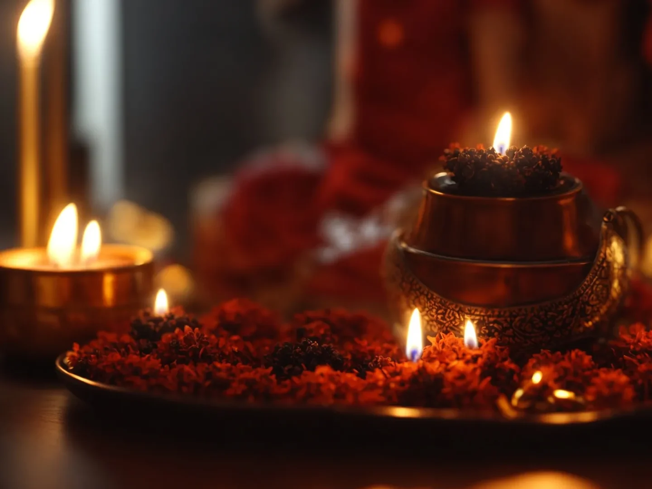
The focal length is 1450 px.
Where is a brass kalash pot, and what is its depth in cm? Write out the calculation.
Position in the image: (512, 264)
Edges: (383, 266), (637, 262)
Size in pixels = √((637 - 383)² + (266 - 262)²) = 254 px
True size ≈ 10.1 cm
Distance from the camera = focal length × true size / size in pixels = 1450 × 10.1 / 254 = 57.7 cm
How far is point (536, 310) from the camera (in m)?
0.571
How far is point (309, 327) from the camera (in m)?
0.596
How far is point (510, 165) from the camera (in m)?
0.577
